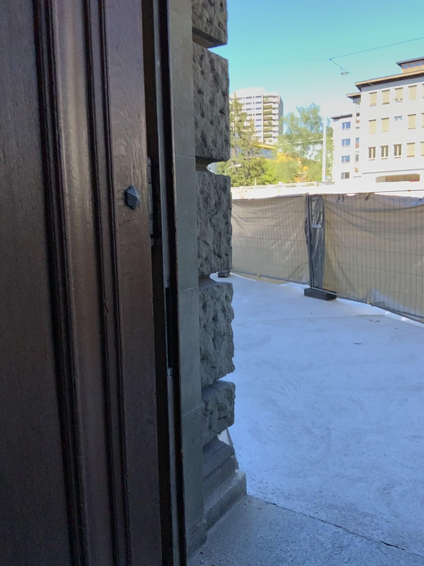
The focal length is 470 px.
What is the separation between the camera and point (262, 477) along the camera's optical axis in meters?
2.60

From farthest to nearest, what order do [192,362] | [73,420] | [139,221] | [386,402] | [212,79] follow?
[386,402] > [212,79] > [192,362] > [139,221] > [73,420]

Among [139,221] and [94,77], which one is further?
[139,221]

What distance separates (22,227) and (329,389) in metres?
3.58

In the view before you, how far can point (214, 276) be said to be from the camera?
84.4 inches

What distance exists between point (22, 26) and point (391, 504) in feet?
8.17

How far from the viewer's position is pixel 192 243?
6.32 ft

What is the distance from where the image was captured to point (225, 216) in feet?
7.21

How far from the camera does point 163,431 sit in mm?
1510

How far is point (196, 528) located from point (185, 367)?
0.73 meters

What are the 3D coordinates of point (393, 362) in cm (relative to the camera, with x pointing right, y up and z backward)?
(186, -84, -489)

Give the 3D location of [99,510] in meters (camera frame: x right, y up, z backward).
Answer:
(-0.30, -0.60, -1.23)

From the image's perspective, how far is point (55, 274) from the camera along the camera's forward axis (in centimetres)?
106

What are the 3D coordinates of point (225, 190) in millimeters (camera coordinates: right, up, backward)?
(57, 423, -2201)

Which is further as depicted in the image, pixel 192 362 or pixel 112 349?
pixel 192 362

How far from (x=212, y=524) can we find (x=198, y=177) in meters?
1.57

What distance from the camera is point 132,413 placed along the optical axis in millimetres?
1330

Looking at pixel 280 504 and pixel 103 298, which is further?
pixel 280 504

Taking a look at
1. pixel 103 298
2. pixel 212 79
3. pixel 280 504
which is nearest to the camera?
pixel 103 298

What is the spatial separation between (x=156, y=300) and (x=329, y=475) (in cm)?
178

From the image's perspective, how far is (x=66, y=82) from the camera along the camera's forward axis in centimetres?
105

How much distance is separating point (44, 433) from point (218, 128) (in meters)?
1.46

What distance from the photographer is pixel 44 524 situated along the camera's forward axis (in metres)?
1.09
